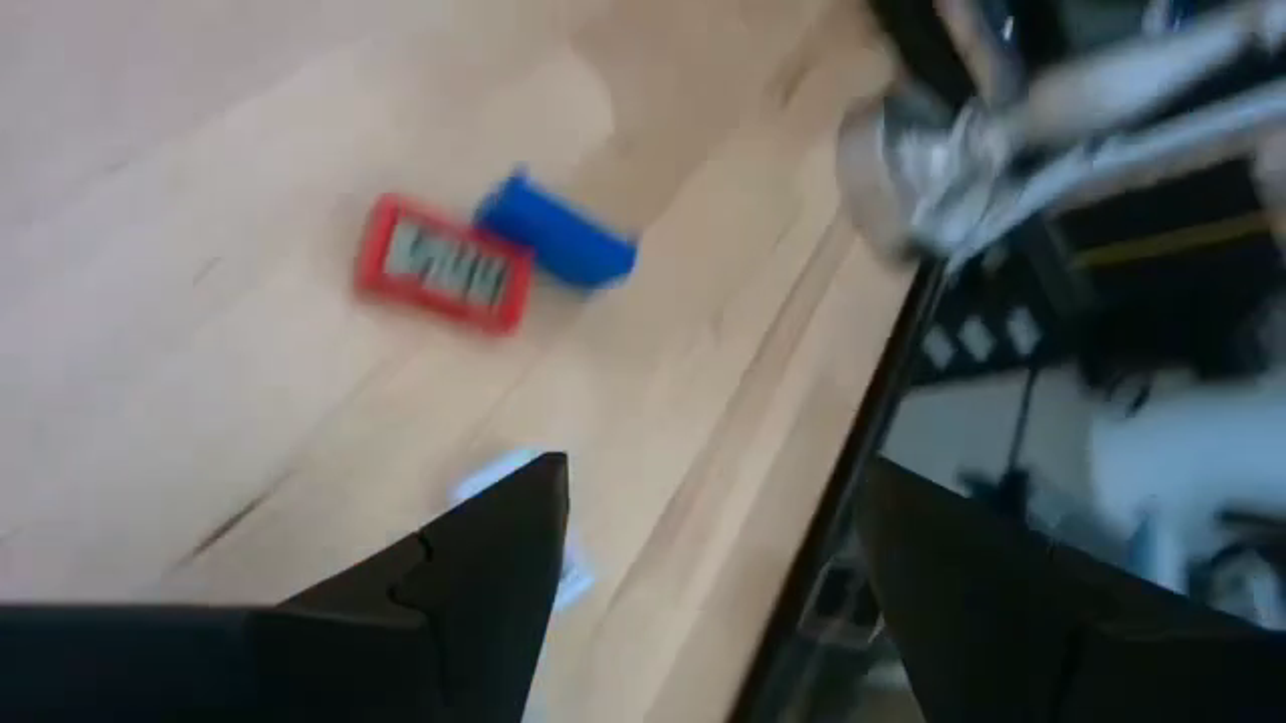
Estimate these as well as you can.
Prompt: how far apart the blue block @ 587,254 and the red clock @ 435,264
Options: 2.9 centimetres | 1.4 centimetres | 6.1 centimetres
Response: 6.1 centimetres

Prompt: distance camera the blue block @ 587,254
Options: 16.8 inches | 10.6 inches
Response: 10.6 inches

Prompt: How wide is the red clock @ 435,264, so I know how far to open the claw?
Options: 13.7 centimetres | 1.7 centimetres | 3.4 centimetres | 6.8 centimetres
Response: 3.4 centimetres

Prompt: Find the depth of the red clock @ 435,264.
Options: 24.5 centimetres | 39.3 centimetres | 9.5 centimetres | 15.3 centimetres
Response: 24.5 centimetres

